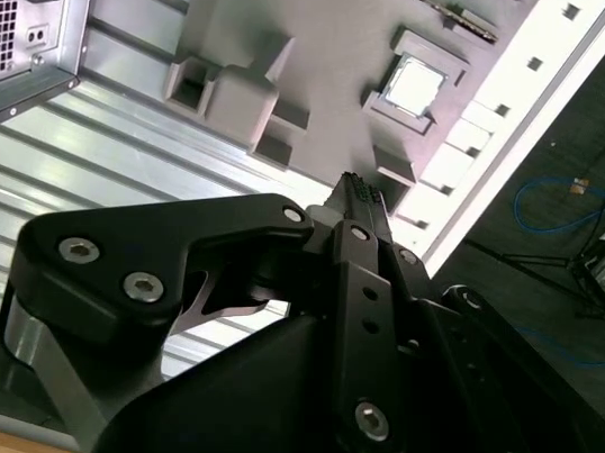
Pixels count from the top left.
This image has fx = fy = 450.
The distance between the camera and pixel x=353, y=309 comes out to 8.7 cm.
Along the camera's viewing axis, pixel x=82, y=319 is 7.2 cm out.
The segment joining pixel x=308, y=191 and pixel x=353, y=309 has a length of 31.8 cm.
